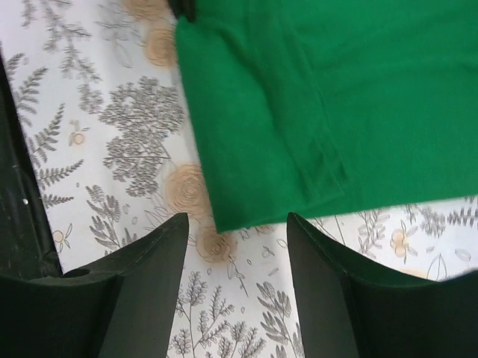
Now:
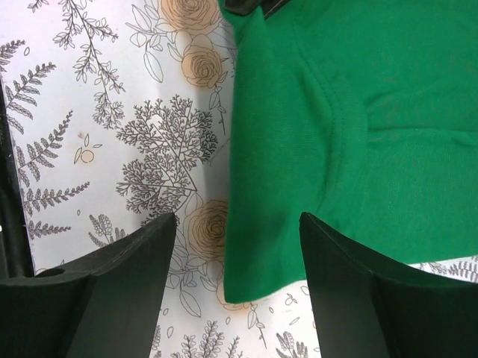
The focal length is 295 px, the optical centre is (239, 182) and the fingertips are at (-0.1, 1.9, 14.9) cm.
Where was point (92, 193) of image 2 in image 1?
[85, 168]
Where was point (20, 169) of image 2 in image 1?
[32, 155]
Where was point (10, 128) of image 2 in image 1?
[21, 125]
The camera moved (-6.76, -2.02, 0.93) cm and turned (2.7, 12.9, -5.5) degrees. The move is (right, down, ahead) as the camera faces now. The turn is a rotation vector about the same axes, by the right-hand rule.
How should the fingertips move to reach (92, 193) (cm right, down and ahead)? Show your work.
Match in image 1: (85, 168)
Lens distortion: small
Corrected for the turn = (85, 168) rotated by (-2.7, -12.9, 5.5) degrees = (-10, 160)
Shift in x = -10 − 92 = -102 px
Pixels from centre = -10 − 239 = -249 px
Depth = (focal length × move right − pixels from centre × move ahead) / shift = (295 × (-6.76) − (-249) × 0.93) / (-102) = (-1994.2 − (-231.57)) / (-102) = -1762.63 / (-102) = 17.3 cm
Right of the camera = (x − centre x) × depth / focal length = (92 − 239) × 17.3 / 295 = -8.6 cm
Down from the camera = (y − centre y) × depth / focal length = (193 − 182) × 17.3 / 295 = 0.6 cm
From the fingertips = (right, down, depth) − fingertips = (-8.6, 0.6, 17.3) − (-0.1, 1.9, 14.9) = (-8.5, -1.3, 2.4) cm
Between the fingers? no
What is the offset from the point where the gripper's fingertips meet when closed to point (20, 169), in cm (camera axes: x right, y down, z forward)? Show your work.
Match in image 1: (32, 155)
Lens distortion: small
Corrected for the turn = (32, 155) rotated by (-2.7, -12.9, 5.5) degrees = (-82, 137)
Shift in x = -82 − 20 = -102 px
Pixels from centre = -82 − 239 = -321 px
Depth = (focal length × move right − pixels from centre × move ahead) / shift = (295 × (-6.76) − (-321) × 0.93) / (-102) = (-1994.2 − (-298.53)) / (-102) = -1695.67 / (-102) = 16.6 cm
Right of the camera ≈ -12.5 cm
Down from the camera ≈ -0.7 cm
From the fingertips = (right, down, depth) − fingertips = (-12.5, -0.7, 16.6) − (-0.1, 1.9, 14.9) = (-12.4, -2.6, 1.7) cm
Between the fingers? no
